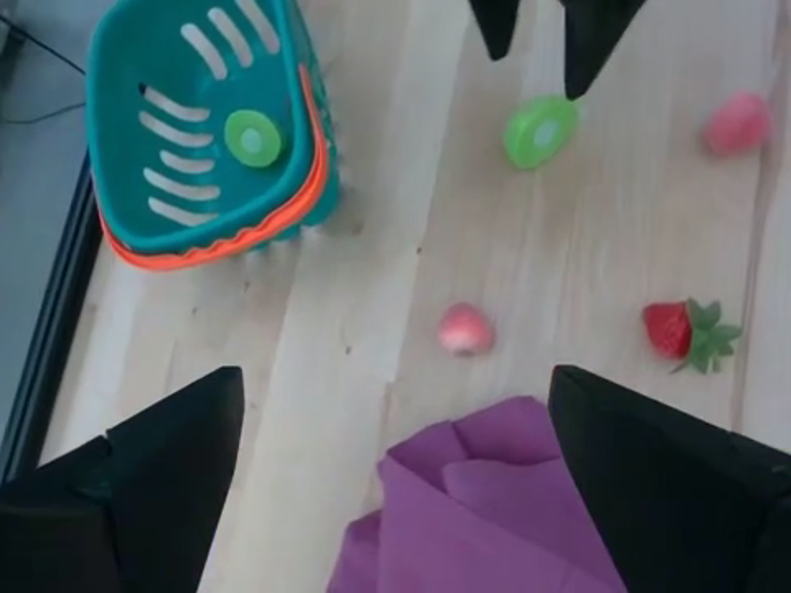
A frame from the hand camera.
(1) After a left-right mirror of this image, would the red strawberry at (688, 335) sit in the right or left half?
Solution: Left
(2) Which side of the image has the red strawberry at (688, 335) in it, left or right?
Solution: Right
